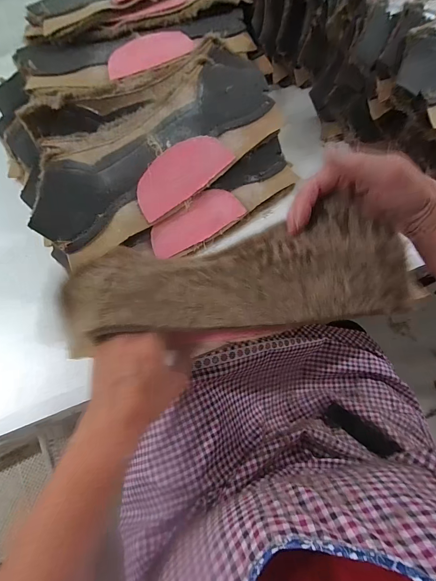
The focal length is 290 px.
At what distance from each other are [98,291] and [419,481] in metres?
0.335

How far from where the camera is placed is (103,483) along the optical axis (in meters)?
0.235

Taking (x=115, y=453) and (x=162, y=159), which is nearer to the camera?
(x=115, y=453)

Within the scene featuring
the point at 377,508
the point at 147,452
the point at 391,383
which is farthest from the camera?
the point at 391,383

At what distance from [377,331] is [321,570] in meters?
0.993

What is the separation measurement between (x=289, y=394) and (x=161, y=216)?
1.270 ft

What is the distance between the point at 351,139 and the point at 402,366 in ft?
2.976

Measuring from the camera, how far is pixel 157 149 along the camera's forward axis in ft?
1.177

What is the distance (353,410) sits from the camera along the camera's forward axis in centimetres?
46.5

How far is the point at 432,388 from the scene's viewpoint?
3.251 ft

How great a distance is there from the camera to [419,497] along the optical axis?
0.220 m

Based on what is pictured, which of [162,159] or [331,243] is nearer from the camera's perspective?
[331,243]

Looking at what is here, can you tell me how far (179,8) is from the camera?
0.451m

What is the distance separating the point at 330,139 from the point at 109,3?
39.0 centimetres

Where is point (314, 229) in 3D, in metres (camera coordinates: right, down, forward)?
(0.094, -0.059, 0.284)

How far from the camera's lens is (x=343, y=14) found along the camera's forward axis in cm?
42.5

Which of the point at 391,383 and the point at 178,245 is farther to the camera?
the point at 391,383

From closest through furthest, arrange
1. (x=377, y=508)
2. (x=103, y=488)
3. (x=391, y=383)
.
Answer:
(x=377, y=508) < (x=103, y=488) < (x=391, y=383)

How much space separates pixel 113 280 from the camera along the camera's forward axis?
0.288m

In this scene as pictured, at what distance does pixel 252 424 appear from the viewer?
462mm

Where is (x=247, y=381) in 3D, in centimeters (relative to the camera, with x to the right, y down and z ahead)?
(4.9, 15.3, 47.1)

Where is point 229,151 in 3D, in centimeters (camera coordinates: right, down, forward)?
(1.4, -18.0, 37.6)

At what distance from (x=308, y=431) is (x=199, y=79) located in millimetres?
493
